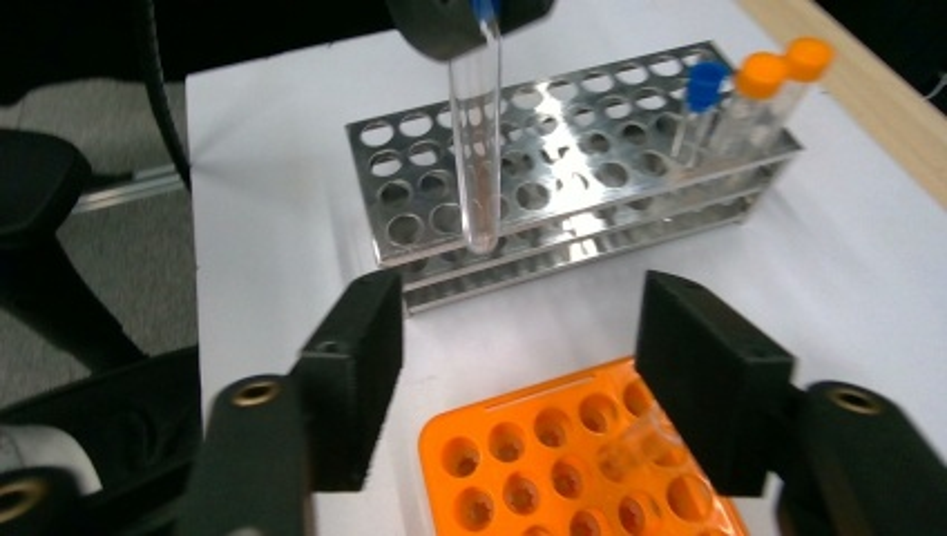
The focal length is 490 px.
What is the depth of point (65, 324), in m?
0.460
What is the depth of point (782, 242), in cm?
32.5
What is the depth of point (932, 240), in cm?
32.1
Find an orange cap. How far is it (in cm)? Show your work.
Location: (809, 52)
Edge pixels: (808, 39), (808, 81)
Span in pixels = 81 - 39 = 42 px
Actual span ≈ 2.1 cm
Distance = focal length · actual span / span in pixels = 490 · 2.1 / 42 = 24.5 cm
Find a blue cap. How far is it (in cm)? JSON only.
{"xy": [709, 72], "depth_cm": 22.5}
